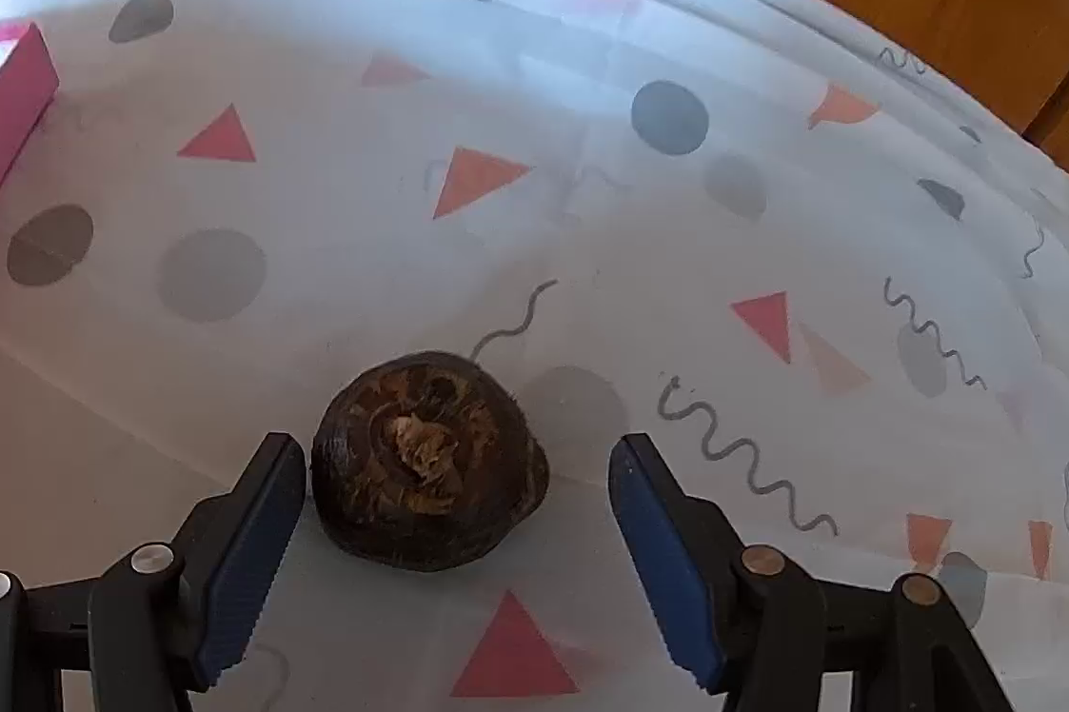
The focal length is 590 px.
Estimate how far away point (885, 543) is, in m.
0.125
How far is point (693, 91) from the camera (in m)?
0.202
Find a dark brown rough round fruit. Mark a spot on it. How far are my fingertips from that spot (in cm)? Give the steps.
Where the fingertips would meet: at (459, 446), depth ~ 12.9 cm
Dark brown rough round fruit: at (428, 464), depth ~ 10.5 cm
Forward = object depth - fingertip depth = 10.5 - 12.9 = -2.4 cm
Right of the fingertips ~ -0.6 cm
Down from the fingertips ~ -0.3 cm
Straight-line distance = sqrt(forward**2 + right**2 + down**2) = sqrt((-2.4)**2 + (-0.6)**2 + (-0.3)**2) = 2.5 cm
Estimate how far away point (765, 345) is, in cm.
16.0
